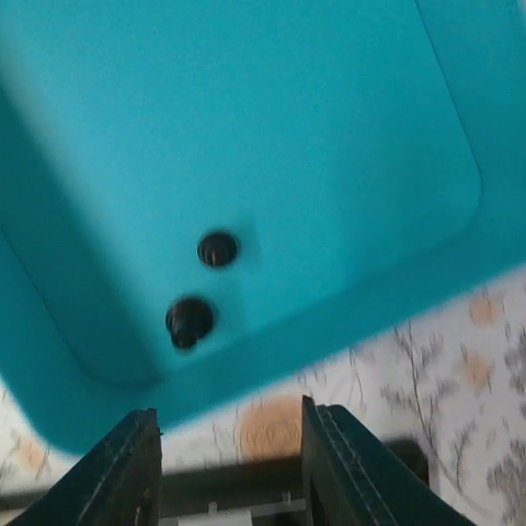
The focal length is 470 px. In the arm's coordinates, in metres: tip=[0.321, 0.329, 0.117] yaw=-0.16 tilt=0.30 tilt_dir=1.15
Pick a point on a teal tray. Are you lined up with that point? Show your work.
Teal tray: pixel (83, 130)
Spot straight below the gripper: (225, 310)
Error right in the image ≈ -0.054 m
Error up in the image ≈ 0.073 m
Image right, in the arm's axes = (cos(yaw), sin(yaw)) = (cos(-0.16), sin(-0.16)) = (0.987, -0.159)
Image up, in the arm's axes = (-sin(yaw), cos(yaw)) = (0.159, 0.987)
Move = error right × image right + error up × image up = -0.054 × (0.987, -0.159) + 0.073 × (0.159, 0.987) = (-0.042, 0.081) m
Target = tip + move = (0.321, 0.329) + (-0.042, 0.081) = (0.279, 0.410) m
Length of the move = √((-0.042)² + 0.081²) = 0.091 m
Lined up (within 0.02 m)? 0.091 ≥ 0.02, so no
